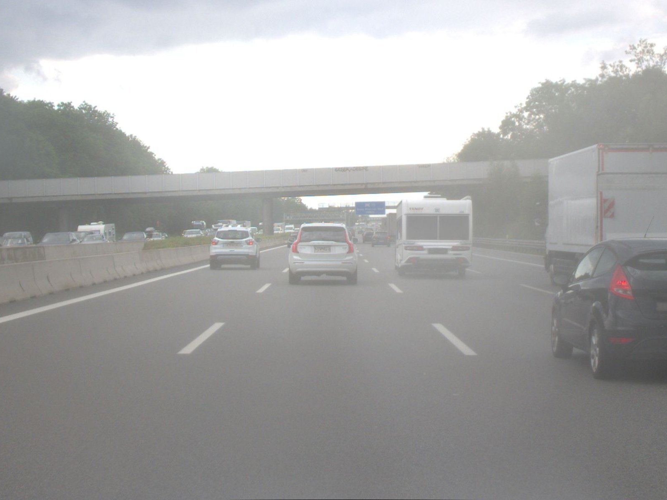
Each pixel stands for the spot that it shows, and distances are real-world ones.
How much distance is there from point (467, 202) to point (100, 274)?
12106mm

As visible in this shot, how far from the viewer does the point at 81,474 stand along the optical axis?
912 centimetres

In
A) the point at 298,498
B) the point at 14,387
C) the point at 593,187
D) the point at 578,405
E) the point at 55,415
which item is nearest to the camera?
the point at 298,498

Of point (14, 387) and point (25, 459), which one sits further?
point (14, 387)

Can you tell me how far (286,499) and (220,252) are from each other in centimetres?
4584

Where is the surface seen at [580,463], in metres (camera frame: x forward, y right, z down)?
(9.72, 1.68, 1.45)

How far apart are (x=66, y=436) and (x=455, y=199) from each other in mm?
35559

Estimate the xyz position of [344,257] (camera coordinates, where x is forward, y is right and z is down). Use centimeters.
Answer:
(3837, 29, 19)

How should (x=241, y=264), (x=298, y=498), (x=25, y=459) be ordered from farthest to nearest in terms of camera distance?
1. (x=241, y=264)
2. (x=25, y=459)
3. (x=298, y=498)

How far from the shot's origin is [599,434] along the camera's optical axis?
36.1 ft

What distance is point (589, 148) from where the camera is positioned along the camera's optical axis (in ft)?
105

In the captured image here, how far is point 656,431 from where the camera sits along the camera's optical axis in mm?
12813

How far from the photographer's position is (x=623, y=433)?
11.2 metres

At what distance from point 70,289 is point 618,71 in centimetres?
1380

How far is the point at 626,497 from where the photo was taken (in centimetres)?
843

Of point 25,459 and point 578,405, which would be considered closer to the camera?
point 25,459

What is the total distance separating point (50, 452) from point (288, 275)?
28.4 metres

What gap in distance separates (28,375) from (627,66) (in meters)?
19.8

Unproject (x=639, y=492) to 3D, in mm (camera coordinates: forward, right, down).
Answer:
(8544, 1829, 1445)

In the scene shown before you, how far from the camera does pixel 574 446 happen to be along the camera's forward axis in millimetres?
10592

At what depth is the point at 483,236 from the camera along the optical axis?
44362 mm

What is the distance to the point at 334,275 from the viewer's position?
38418 millimetres
